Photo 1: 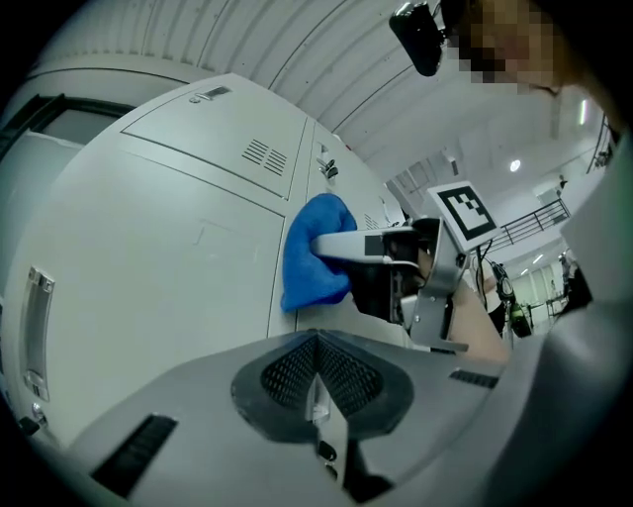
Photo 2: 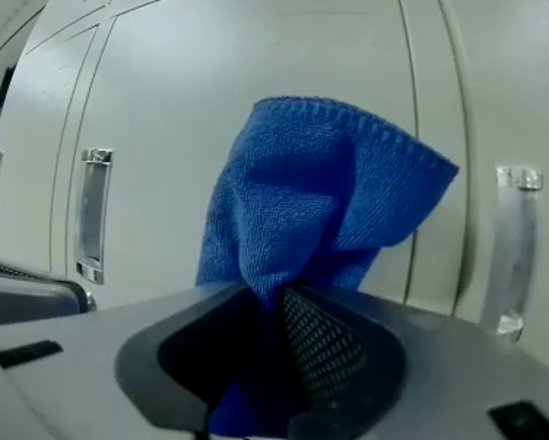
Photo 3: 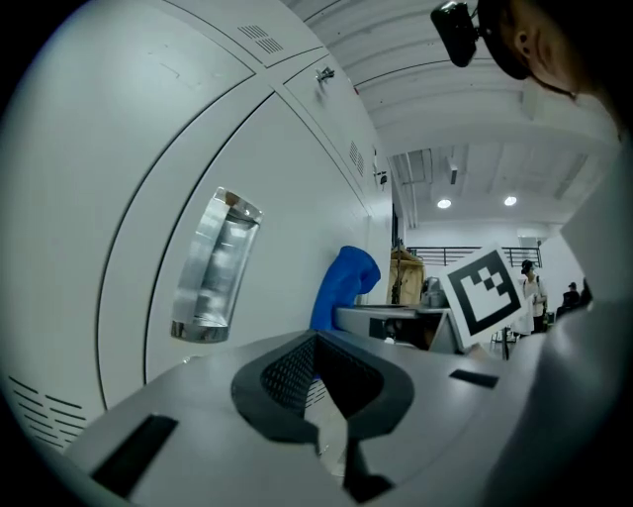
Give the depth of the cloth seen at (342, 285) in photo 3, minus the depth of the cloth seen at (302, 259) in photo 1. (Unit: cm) 4.9
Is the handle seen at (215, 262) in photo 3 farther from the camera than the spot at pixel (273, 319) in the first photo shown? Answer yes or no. no
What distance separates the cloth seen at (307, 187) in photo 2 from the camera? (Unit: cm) 10.1
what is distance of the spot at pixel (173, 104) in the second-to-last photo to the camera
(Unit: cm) 12.7
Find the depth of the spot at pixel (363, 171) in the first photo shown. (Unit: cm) 50.5
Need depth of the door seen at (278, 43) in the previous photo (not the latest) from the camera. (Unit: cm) 11.1
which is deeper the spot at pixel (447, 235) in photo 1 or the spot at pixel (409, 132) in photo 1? spot at pixel (409, 132) in photo 1
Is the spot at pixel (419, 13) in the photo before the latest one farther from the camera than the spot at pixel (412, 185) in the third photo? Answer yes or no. no
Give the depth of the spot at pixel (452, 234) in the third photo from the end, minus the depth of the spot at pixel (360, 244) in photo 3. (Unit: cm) -19.8
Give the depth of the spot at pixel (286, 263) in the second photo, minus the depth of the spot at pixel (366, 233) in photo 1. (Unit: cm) -2.4
